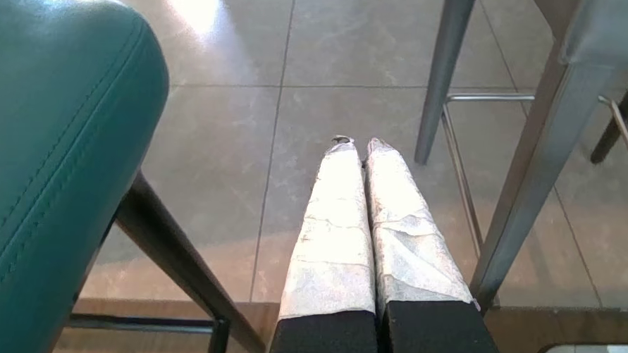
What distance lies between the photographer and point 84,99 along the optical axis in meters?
0.230

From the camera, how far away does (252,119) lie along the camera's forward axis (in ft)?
3.744

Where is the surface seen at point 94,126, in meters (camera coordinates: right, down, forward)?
(-0.108, -0.025, 0.228)

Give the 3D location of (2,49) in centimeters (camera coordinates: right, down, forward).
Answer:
(-16.0, -6.5, 23.6)

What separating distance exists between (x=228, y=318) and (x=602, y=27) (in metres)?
0.510

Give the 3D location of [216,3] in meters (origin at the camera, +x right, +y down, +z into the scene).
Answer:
(-0.321, -0.574, 1.524)

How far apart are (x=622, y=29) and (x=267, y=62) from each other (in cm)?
104.9

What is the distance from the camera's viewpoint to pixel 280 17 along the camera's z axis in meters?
1.455

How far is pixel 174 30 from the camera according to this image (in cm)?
141.7

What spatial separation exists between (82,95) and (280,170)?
0.798 meters

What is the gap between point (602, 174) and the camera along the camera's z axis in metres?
0.995

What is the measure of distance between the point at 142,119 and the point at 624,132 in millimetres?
919

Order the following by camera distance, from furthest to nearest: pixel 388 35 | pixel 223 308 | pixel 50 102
pixel 388 35
pixel 223 308
pixel 50 102

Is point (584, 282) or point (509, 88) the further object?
point (509, 88)

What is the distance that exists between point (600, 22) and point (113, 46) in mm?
337

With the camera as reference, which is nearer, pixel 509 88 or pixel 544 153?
pixel 544 153

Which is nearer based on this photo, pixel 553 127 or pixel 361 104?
pixel 553 127

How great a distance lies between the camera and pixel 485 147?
1.059 metres

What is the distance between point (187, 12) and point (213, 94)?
0.447 m

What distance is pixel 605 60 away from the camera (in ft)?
1.173

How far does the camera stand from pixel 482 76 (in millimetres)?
1242

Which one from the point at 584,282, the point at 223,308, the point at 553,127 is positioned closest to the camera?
the point at 553,127

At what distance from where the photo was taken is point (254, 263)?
0.869m
